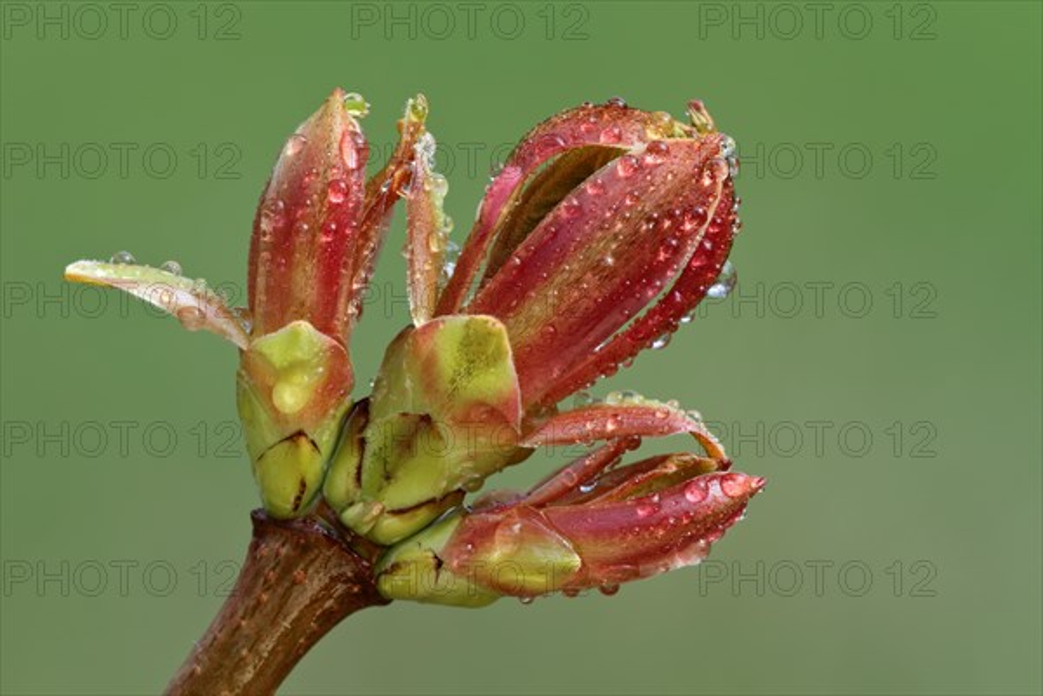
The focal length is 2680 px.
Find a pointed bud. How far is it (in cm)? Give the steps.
Pixel: (586, 531)
Endpoints: (381, 587), (763, 482)
Apparent span = sqrt((763 - 381)^2 + (587 - 482)^2) = 396 px
Physical span: about 1.6 cm
Depth = focal length * physical span / apparent span = 2680 * 1.6 / 396 = 10.8 cm
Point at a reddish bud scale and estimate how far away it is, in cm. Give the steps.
Pixel: (584, 253)
Endpoints: (515, 354), (717, 138)
Apparent span = sqrt((717 - 515)^2 + (354 - 138)^2) = 296 px
Physical span: about 1.2 cm
Depth = focal length * physical span / apparent span = 2680 * 1.2 / 296 = 10.9 cm
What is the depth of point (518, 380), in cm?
10.9
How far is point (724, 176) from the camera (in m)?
0.109
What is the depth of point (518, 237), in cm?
11.2
